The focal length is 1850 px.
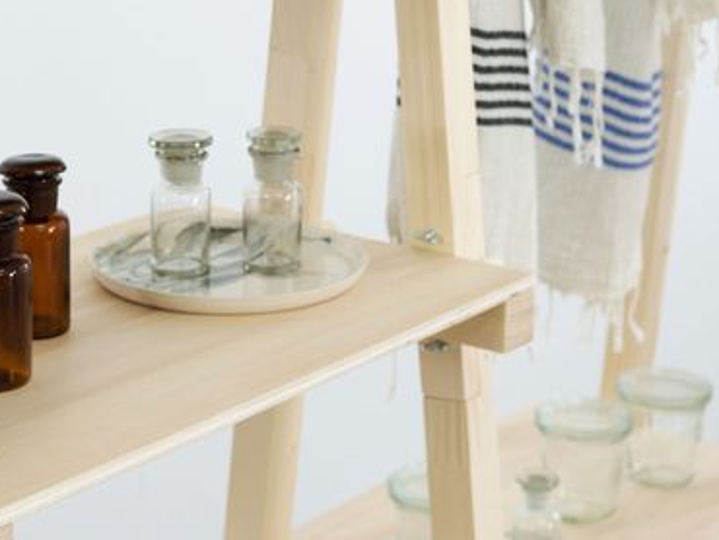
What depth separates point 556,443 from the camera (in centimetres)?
208

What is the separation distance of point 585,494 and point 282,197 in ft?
2.50

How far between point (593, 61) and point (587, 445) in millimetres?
505

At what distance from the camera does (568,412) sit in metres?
2.12

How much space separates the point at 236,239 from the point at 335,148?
1.48 m

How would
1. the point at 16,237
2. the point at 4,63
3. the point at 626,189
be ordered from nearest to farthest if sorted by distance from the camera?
the point at 16,237
the point at 626,189
the point at 4,63

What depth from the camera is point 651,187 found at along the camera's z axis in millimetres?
2318

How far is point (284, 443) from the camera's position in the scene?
5.79 ft

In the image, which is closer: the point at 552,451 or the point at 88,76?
the point at 552,451

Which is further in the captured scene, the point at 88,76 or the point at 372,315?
the point at 88,76

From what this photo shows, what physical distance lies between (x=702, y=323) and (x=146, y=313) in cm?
243

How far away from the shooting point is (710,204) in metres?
3.59

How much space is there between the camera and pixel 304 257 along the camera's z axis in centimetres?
149

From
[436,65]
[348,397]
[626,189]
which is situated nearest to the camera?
[436,65]

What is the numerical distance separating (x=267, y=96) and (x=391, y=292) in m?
0.31

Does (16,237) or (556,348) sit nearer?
(16,237)

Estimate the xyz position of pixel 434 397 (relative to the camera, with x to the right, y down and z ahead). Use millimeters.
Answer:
(62, 106, 1545)

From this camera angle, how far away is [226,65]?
285 centimetres

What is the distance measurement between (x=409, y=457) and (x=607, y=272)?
1.26 meters

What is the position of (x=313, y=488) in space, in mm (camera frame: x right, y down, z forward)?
(-78, 371, 3136)

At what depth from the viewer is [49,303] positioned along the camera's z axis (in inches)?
51.9

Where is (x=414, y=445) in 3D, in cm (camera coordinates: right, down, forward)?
(10, 31, 324)

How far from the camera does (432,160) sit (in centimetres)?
150
